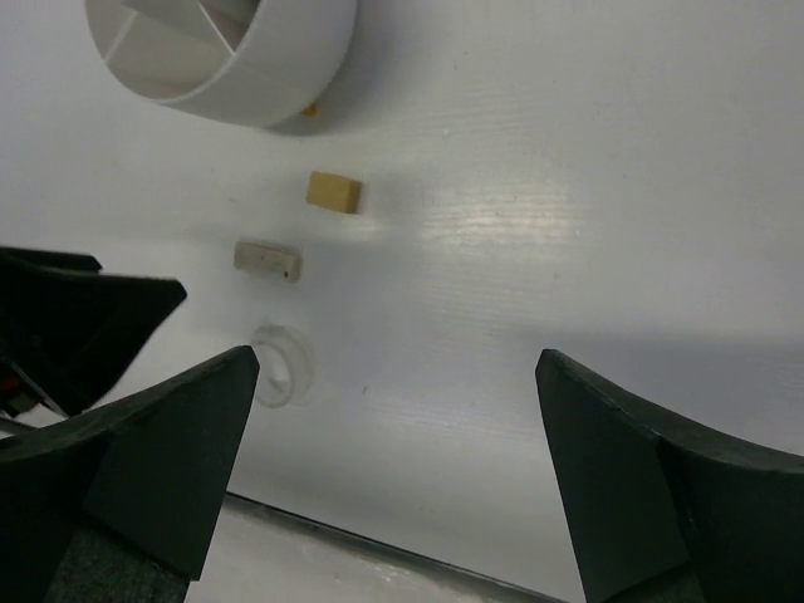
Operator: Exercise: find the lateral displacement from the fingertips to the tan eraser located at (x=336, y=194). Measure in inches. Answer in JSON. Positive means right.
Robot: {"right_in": -1.8}
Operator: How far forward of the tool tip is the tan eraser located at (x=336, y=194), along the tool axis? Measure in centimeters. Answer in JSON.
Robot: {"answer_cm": 17.9}
